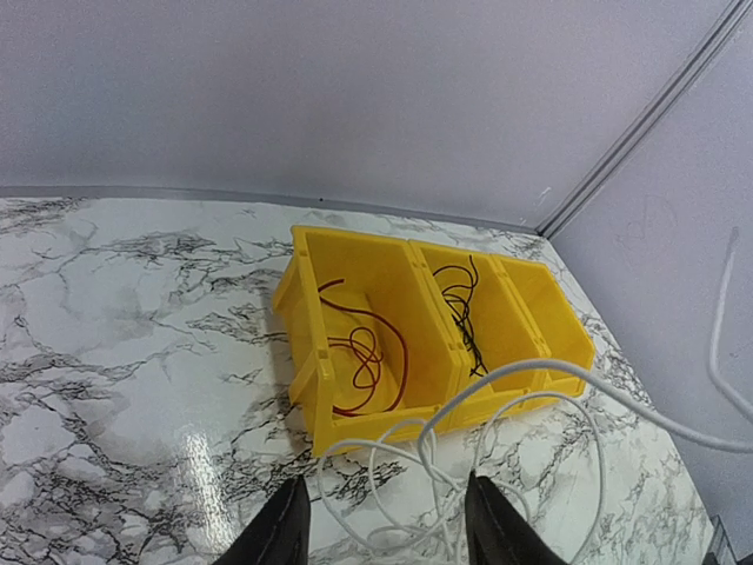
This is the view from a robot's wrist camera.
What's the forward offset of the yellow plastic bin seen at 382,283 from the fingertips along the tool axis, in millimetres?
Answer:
294
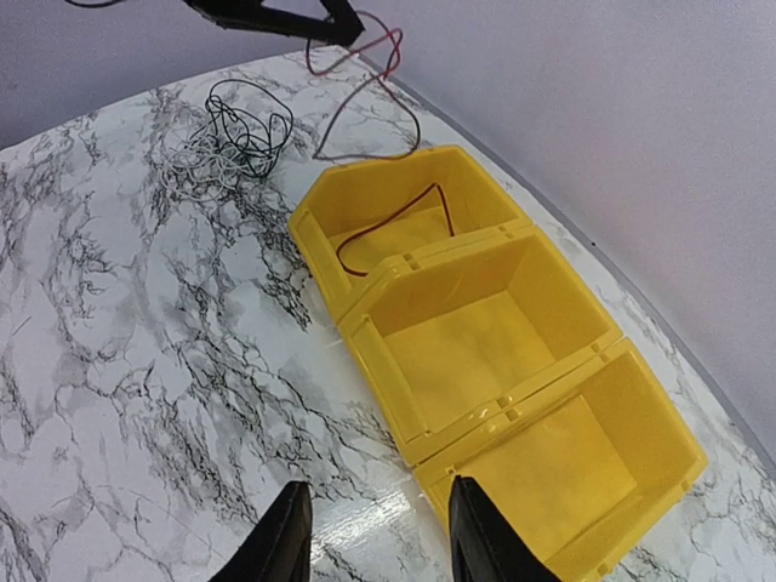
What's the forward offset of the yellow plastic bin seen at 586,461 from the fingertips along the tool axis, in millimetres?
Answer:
135
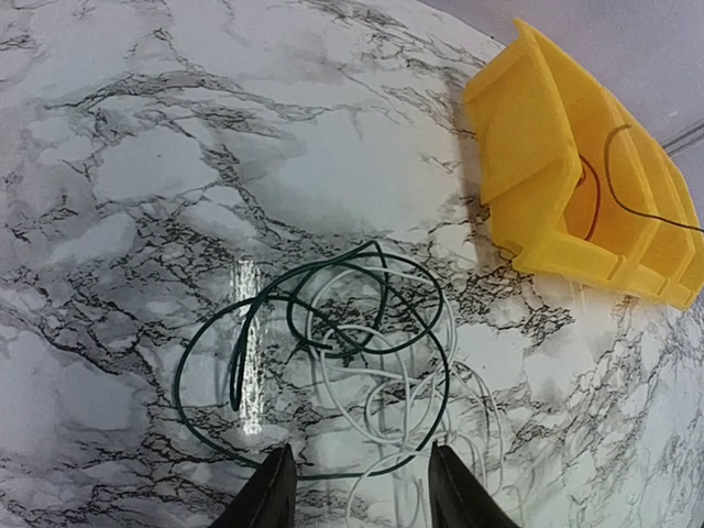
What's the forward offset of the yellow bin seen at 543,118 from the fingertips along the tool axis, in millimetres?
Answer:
143
